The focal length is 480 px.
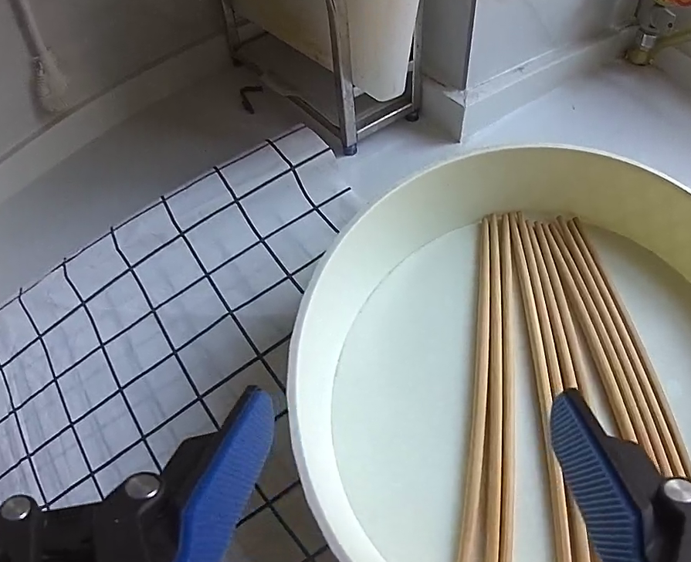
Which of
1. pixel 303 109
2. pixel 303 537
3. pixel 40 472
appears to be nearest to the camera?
pixel 303 537

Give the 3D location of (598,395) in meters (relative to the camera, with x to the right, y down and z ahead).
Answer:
(0.139, 0.065, 0.231)

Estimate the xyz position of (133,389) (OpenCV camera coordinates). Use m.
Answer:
(-0.142, 0.071, 0.287)

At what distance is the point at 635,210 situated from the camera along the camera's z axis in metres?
0.269

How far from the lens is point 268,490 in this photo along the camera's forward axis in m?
0.248

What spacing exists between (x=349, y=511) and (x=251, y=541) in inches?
2.78

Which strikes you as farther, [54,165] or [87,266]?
[54,165]

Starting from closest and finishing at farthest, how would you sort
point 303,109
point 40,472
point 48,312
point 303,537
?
point 303,537, point 40,472, point 48,312, point 303,109

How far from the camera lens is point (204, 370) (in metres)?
0.290

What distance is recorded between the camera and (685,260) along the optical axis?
0.259m

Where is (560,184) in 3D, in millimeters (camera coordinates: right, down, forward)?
(138, -62, 278)

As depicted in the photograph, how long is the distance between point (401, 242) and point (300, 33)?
0.639ft

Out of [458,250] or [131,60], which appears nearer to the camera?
[458,250]

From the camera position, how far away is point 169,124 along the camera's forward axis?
0.434 m

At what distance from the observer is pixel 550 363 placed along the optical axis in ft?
0.793

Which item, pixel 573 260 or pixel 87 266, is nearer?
pixel 573 260

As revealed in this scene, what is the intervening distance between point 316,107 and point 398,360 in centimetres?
23.9

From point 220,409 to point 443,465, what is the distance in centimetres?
13.7

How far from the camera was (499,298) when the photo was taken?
26.6cm

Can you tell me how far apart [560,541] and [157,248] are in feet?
1.038

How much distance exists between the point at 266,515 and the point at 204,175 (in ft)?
0.799

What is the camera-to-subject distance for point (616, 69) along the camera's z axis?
1.445 feet

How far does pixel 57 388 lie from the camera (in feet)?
0.950
